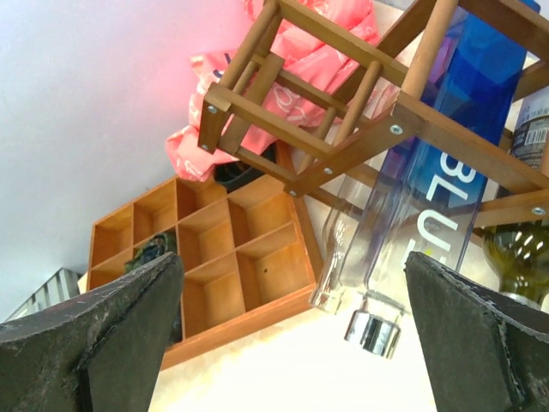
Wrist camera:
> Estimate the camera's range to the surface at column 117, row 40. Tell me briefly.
I'd say 52.8 centimetres.
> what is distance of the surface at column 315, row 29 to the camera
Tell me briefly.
Approximately 32.3 centimetres.
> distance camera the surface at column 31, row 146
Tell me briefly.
I'd estimate 55.5 centimetres.
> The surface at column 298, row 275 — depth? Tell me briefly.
The surface at column 298, row 275 sits about 44.5 centimetres away.
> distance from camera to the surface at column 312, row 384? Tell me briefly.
I'd estimate 38.7 centimetres.
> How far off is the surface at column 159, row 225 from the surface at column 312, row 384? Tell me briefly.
About 34.3 centimetres apart.
